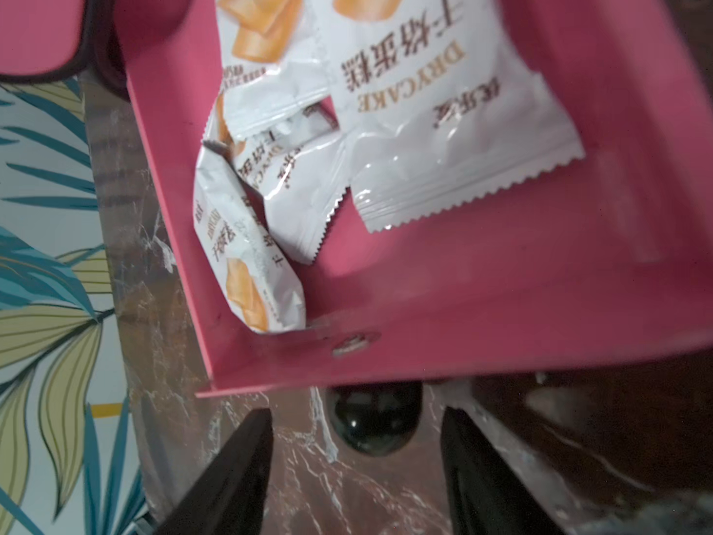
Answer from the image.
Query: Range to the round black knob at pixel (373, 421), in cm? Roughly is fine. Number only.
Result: 9
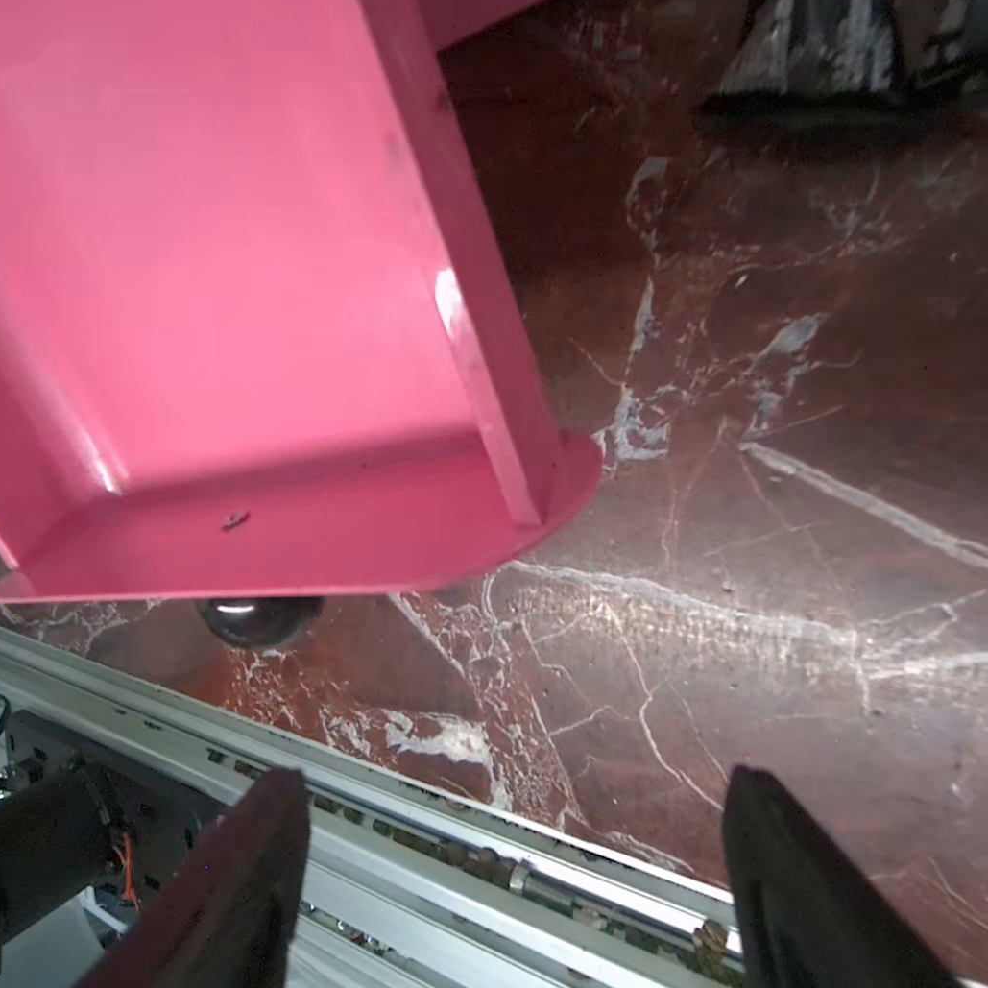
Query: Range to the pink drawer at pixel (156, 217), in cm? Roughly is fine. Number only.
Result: 15
